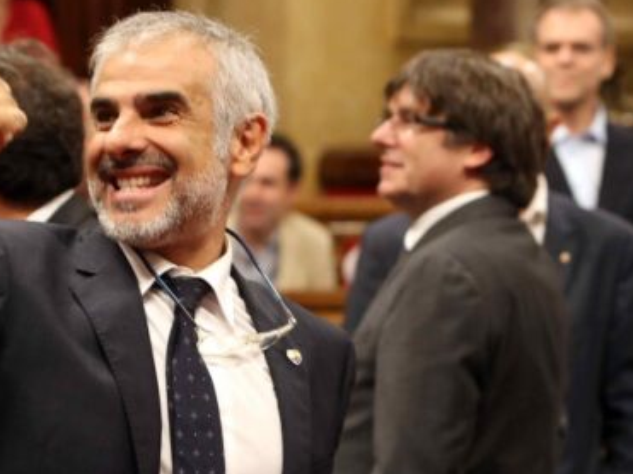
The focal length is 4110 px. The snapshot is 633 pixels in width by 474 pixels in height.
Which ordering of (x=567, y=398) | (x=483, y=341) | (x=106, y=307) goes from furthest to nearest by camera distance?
(x=567, y=398), (x=483, y=341), (x=106, y=307)

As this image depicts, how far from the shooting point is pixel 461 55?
302 inches

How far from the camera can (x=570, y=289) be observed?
8.99m

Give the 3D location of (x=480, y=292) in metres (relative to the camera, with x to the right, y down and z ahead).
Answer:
(0.27, 0.09, 6.90)

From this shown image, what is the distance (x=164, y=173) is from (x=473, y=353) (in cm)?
177

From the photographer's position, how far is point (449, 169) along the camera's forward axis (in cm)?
742

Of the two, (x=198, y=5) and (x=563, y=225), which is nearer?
(x=563, y=225)

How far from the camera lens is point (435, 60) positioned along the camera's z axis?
766cm

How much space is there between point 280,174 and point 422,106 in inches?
229

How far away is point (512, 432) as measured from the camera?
6949 mm

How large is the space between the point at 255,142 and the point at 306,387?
0.35 m

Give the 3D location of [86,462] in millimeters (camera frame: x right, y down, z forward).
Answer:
(-272, 267, 4850)

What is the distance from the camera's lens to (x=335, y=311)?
493 inches

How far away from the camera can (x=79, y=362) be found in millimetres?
4905

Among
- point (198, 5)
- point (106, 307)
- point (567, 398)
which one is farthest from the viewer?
point (198, 5)

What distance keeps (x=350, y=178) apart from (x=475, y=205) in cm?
833

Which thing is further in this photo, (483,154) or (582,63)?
(582,63)

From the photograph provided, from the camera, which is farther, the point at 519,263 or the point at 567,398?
the point at 567,398

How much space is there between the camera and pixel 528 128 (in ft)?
24.6

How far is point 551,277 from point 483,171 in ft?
0.96

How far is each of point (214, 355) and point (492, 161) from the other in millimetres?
2345

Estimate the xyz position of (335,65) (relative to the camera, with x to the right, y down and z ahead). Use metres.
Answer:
(0.07, -0.67, 16.01)

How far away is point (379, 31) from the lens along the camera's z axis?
1623 centimetres
